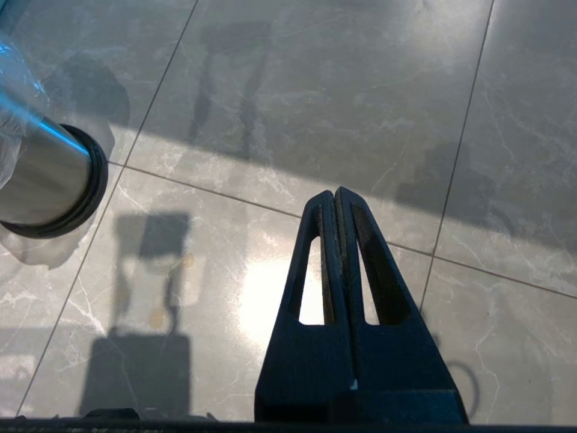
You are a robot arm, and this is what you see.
Input: Which of the two, the point at 462,368 or the point at 470,91, is further from the camera? Answer in a sentence.
Output: Between the point at 470,91 and the point at 462,368, the one that lies farther from the camera is the point at 470,91.
Input: Given the point at 133,67 and the point at 417,186, return the one farther from the camera. Answer in a sentence.
Output: Between the point at 133,67 and the point at 417,186, the greater distance from the camera belongs to the point at 133,67.
Input: Which lies at the greater depth: the point at 43,183 or the point at 325,121? Answer in a sentence.
Output: Seen from the camera, of the point at 43,183 and the point at 325,121 the further one is the point at 325,121.
Input: Let me check the distance from the point at 43,183 to the point at 470,91. (in millimetres) Answer in a sentence.
Output: Measured point to point, the point at 43,183 and the point at 470,91 are 710 millimeters apart.
Input: What is the depth value of the point at 59,221, in millimetres? Answer in a sentence.
Output: The camera is separated from the point at 59,221 by 659 millimeters.
